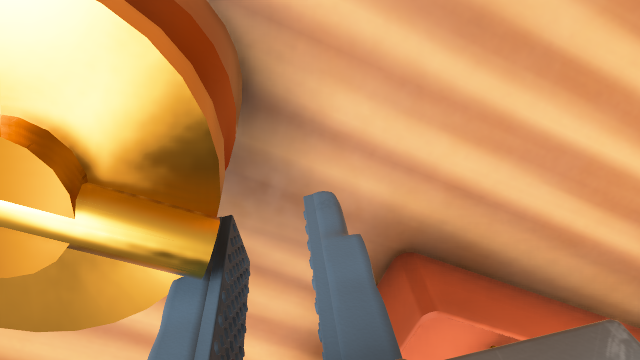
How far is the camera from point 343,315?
95 mm

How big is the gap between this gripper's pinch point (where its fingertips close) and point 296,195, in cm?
7.4

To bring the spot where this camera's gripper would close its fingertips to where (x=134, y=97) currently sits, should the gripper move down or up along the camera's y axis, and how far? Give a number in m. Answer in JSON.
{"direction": "up", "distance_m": 0.035}

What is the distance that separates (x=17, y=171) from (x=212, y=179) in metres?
0.041

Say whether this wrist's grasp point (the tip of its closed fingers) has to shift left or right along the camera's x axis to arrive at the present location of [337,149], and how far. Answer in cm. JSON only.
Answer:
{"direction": "right", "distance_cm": 2.3}

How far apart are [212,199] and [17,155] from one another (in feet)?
0.140

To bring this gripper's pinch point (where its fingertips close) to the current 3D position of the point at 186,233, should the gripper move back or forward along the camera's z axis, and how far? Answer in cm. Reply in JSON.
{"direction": "back", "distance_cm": 4.6}

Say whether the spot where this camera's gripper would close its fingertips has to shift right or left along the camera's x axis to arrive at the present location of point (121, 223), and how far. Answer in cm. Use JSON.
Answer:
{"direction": "left", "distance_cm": 3.0}

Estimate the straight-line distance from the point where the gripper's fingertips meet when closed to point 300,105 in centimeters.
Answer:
7.3

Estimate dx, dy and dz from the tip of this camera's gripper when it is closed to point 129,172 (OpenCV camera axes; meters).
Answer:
(-0.031, -0.018, -0.043)

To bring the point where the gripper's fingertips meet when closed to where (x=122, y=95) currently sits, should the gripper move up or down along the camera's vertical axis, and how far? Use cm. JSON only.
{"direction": "up", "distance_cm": 3.5}

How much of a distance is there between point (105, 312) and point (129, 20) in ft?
0.261

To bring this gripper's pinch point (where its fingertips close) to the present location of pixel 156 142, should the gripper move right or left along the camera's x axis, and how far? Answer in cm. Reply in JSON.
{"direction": "left", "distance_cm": 2.4}

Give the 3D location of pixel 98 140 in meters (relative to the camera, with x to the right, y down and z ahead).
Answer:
(-0.050, -0.009, 0.105)

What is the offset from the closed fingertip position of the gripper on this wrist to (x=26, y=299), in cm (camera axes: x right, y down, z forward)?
(-6.4, 1.5, -3.0)

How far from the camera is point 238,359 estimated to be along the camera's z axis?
0.112m

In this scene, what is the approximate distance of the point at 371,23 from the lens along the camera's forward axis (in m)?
0.194

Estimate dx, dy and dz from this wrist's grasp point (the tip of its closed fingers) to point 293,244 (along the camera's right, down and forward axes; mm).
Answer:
(1, 17, 86)

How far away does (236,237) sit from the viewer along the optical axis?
0.143 m

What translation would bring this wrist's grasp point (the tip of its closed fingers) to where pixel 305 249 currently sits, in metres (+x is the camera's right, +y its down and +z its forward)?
(0.007, 0.020, 0.088)
